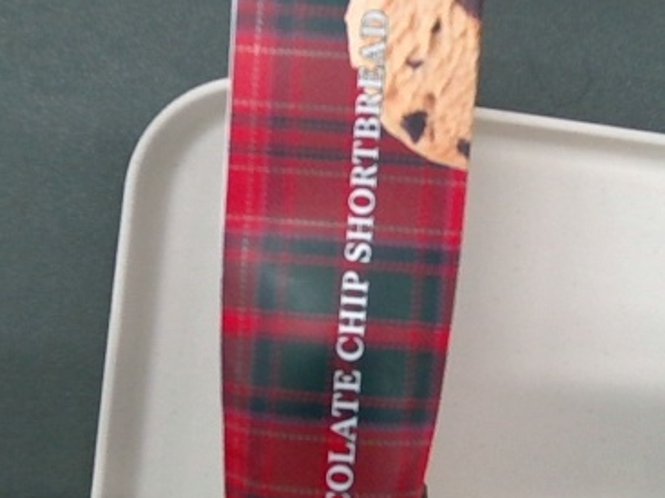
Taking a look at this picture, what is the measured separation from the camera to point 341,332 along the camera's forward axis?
10.8cm

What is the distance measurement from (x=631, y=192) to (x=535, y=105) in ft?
0.13

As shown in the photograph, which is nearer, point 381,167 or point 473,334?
point 381,167

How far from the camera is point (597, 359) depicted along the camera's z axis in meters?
0.21

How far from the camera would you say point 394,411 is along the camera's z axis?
0.11 meters

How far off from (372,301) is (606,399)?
5.31 inches

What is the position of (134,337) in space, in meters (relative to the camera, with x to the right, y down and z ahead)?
(-0.058, 0.026, 0.210)

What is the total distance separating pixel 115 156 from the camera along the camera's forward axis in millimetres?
217

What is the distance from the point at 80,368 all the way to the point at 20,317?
2.4cm

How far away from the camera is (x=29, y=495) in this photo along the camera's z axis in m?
0.22

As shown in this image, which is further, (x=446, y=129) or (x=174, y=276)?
(x=174, y=276)

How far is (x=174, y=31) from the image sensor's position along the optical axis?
0.22m

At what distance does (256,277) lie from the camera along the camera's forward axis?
0.11 meters

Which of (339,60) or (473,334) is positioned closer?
(339,60)

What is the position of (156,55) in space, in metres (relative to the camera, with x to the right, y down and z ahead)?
(-0.052, -0.058, 0.217)

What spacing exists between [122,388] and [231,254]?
0.12 m

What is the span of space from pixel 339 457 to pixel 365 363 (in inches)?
0.61

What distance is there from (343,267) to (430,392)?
0.95 inches

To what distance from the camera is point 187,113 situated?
207mm

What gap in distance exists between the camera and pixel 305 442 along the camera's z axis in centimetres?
10.9

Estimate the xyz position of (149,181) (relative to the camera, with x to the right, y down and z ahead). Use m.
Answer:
(-0.053, -0.019, 0.208)
